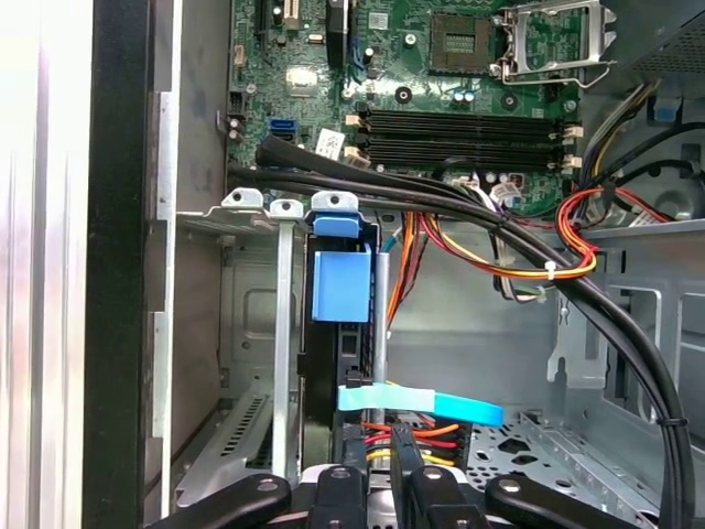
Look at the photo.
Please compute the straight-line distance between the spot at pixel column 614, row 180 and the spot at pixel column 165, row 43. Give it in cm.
28.8 cm
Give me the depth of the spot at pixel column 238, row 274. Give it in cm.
31.4 cm
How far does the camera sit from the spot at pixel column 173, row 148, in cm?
15.2 cm
